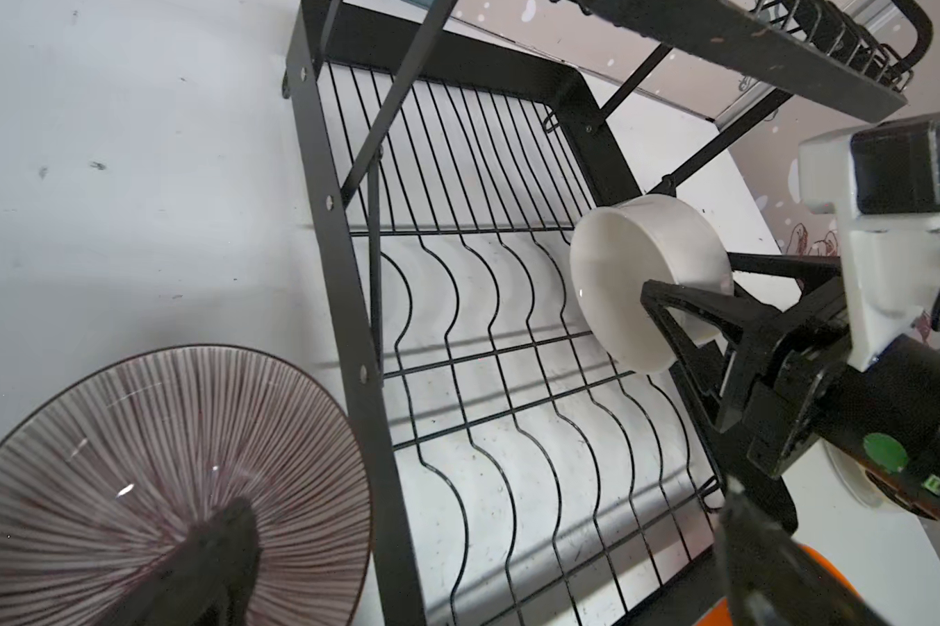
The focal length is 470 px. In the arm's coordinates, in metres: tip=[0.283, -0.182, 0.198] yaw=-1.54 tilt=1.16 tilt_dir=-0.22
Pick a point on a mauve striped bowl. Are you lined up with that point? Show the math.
Mauve striped bowl: pixel (109, 492)
Going straight down, the gripper lands at: (344, 559)
Offset right in the image ≈ -0.076 m
Offset up in the image ≈ 0.019 m
Image right, in the arm's axes = (cos(yaw), sin(yaw)) = (cos(-1.54), sin(-1.54)) = (0.031, -1.000)
Image up, in the arm's axes = (-sin(yaw), cos(yaw)) = (1.000, 0.031)
Move = offset right × image right + offset up × image up = -0.076 × (0.031, -1.000) + 0.019 × (1.000, 0.031) = (0.017, 0.077) m
Target = tip + move = (0.283, -0.182) + (0.017, 0.077) = (0.300, -0.105) m
Length of the move = √(0.017² + 0.077²) = 0.079 m
Lined up (within 0.02 m)? 0.079 ≥ 0.02, so no
